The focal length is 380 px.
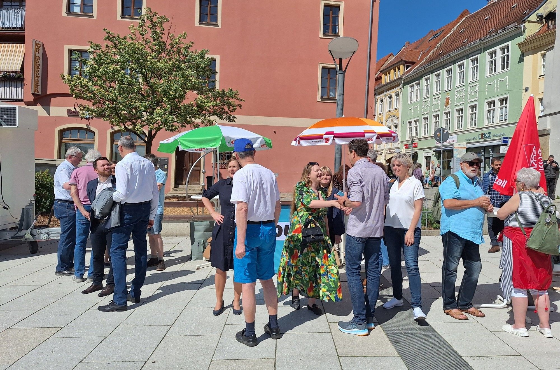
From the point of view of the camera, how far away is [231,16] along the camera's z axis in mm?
19562

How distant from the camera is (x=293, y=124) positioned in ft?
66.2

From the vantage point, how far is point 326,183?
14.7 feet

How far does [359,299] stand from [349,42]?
5471 millimetres

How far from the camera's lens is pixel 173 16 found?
19.1 m

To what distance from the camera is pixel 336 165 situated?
8.07m

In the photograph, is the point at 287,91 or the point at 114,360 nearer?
the point at 114,360

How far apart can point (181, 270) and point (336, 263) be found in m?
3.03

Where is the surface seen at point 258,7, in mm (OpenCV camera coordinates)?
(-1122, -9196, 19750)

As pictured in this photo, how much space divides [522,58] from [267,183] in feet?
94.4

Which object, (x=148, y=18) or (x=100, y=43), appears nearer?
(x=148, y=18)

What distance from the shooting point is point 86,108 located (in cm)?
1399

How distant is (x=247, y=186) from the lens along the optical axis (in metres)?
3.34

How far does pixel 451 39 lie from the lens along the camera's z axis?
120 ft

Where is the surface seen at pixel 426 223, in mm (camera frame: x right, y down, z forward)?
(3786, 1000, 9883)

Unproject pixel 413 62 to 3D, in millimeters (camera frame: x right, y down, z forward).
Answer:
(14528, -13329, 41406)

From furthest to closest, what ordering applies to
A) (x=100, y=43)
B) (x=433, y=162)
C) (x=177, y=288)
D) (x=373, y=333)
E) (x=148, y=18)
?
1. (x=433, y=162)
2. (x=100, y=43)
3. (x=148, y=18)
4. (x=177, y=288)
5. (x=373, y=333)

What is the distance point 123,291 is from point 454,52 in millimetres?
34268

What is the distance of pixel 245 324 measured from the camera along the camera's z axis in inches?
143

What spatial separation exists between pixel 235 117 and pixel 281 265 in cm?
1325

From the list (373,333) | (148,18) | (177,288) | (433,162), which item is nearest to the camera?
(373,333)

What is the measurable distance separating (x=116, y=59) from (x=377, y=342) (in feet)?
43.6

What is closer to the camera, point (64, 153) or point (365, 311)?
point (365, 311)
